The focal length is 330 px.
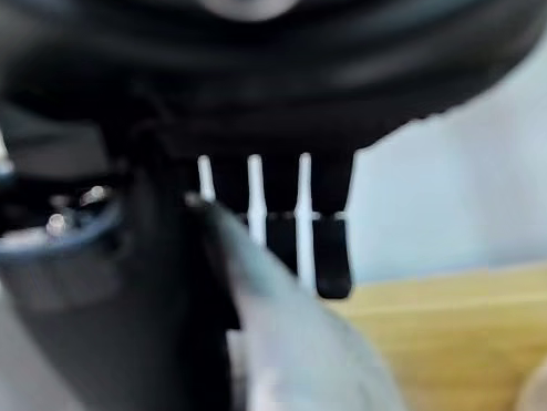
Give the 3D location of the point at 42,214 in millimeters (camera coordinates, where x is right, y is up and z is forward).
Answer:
(-40, -2, 58)

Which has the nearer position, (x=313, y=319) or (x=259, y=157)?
(x=313, y=319)

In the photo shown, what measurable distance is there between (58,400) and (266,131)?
3.83 inches

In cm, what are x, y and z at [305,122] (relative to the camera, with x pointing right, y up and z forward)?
(0.6, 1.5, 6.2)

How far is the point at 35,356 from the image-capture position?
9.1cm

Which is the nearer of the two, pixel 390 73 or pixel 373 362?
pixel 390 73

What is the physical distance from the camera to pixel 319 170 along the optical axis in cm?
11.6

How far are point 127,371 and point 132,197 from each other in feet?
0.121

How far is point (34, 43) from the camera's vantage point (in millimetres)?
44

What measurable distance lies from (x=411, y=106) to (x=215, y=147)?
40 millimetres

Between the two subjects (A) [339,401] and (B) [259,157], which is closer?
(A) [339,401]

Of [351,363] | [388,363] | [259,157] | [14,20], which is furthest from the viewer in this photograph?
[388,363]

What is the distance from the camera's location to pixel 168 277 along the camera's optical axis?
0.066m

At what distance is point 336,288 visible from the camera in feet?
0.404

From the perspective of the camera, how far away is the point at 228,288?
84mm

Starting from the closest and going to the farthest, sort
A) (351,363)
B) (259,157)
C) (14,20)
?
(14,20) → (351,363) → (259,157)

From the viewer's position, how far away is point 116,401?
0.235 ft

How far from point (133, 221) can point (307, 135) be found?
0.123 feet

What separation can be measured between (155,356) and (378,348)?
195 millimetres

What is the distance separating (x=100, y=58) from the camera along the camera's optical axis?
0.150ft

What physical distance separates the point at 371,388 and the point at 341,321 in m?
0.015

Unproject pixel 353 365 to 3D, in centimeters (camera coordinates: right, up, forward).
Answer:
(1.6, -3.2, 6.6)

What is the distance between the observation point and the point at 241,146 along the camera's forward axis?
7.4cm
